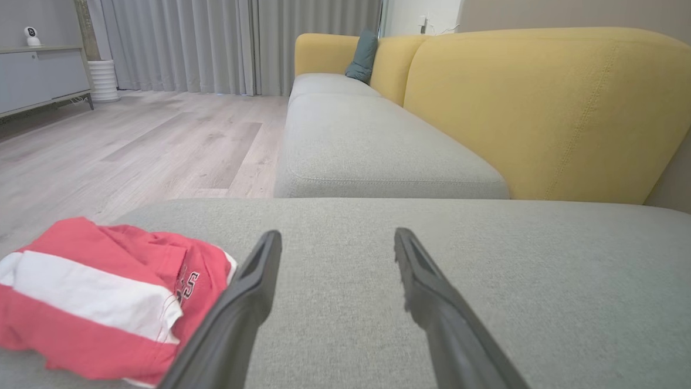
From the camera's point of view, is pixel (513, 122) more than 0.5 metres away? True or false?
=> true
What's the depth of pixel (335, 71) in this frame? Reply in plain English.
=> About 2.68 metres from the camera.
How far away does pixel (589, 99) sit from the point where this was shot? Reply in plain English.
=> I'd say 0.58 metres.
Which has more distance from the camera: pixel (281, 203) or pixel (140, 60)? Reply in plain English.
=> Pixel (140, 60) is farther.
